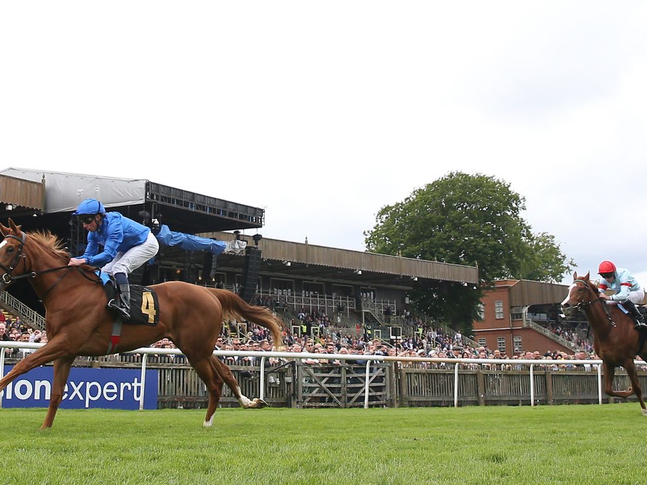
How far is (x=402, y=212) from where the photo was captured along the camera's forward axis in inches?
2233

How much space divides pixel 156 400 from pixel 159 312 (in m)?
6.16

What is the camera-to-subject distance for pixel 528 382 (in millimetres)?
19681

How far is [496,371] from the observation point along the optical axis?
63.6 feet

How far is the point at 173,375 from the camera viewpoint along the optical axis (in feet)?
48.0

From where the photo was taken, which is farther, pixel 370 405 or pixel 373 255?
pixel 373 255

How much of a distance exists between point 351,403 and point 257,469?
40.5ft

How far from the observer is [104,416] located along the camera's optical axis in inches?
403

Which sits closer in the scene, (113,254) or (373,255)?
(113,254)

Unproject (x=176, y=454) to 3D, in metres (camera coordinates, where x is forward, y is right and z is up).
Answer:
(5.23, -0.93, -1.34)

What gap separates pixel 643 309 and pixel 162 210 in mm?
17902

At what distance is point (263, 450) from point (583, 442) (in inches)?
104

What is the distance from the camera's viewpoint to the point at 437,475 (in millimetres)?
4544

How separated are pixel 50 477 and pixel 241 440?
2601 mm

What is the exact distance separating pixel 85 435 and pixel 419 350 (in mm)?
28906

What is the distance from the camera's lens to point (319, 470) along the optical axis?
4.67 meters

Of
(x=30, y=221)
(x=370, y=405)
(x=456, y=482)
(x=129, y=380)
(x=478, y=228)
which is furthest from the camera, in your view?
(x=478, y=228)

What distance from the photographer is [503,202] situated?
53.8 metres

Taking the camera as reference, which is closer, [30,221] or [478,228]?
[30,221]

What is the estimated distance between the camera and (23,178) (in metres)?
27.8

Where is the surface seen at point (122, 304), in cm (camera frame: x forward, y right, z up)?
(804, -196, -61)

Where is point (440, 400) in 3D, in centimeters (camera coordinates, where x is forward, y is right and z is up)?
(1785, 248, -337)

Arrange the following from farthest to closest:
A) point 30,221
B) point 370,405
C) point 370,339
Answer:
point 370,339, point 30,221, point 370,405
